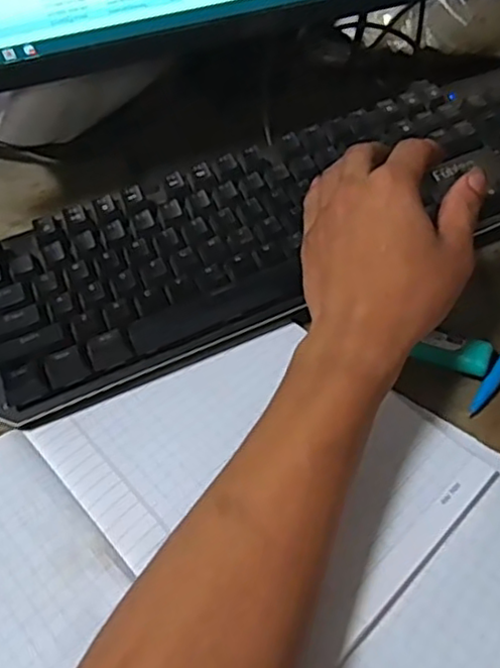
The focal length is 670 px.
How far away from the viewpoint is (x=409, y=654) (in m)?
0.297

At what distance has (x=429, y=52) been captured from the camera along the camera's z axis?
53.2 cm

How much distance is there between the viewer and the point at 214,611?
259 millimetres

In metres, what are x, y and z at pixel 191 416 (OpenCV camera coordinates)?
(-0.031, 0.043, 0.376)

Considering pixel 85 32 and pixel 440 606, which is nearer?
pixel 440 606

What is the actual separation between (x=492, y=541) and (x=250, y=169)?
0.271 meters

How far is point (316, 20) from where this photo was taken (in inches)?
21.55

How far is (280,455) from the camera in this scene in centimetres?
28.8

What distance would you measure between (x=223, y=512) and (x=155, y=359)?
13.6 centimetres

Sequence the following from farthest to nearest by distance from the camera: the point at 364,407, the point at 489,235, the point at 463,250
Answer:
the point at 489,235 > the point at 463,250 > the point at 364,407

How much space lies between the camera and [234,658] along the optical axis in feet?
0.828

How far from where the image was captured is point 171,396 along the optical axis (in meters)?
0.388

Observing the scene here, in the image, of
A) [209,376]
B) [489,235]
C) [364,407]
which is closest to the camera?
[364,407]

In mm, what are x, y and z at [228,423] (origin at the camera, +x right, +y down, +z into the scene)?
(-10, 46, 368)

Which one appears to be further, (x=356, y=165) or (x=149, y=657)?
(x=356, y=165)

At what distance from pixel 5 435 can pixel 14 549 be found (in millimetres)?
69

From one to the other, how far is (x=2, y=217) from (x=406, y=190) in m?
0.326

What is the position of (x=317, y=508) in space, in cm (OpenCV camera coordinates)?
(2.8, 6.9, 27.8)

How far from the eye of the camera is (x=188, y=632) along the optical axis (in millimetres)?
256

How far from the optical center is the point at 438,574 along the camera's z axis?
313mm

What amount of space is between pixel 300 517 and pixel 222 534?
31 mm

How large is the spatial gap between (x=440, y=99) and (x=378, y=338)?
9.96 inches

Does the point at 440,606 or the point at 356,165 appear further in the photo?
the point at 356,165
